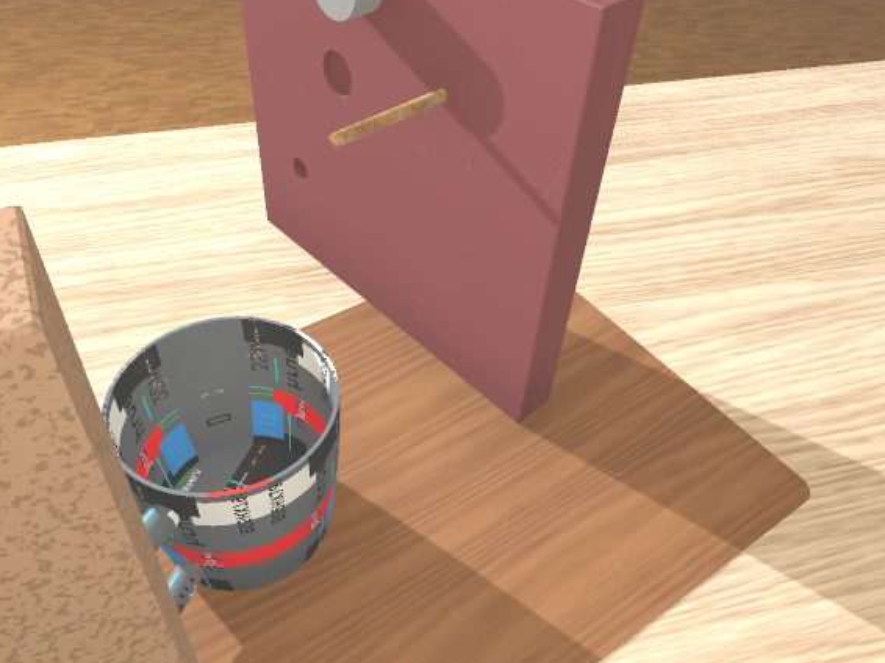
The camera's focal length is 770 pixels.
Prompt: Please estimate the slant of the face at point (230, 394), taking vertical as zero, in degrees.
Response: roughly 5°

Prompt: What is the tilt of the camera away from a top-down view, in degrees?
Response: roughly 45°

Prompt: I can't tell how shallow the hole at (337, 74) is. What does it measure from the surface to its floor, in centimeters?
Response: roughly 0.3 centimeters

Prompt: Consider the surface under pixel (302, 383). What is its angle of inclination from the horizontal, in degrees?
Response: roughly 86°

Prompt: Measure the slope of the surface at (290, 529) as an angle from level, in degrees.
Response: roughly 85°

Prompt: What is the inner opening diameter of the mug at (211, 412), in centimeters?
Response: roughly 7.5 centimeters

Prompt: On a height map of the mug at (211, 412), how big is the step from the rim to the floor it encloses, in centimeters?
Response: roughly 6.9 centimeters

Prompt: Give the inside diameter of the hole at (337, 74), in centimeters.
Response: roughly 2.0 centimeters

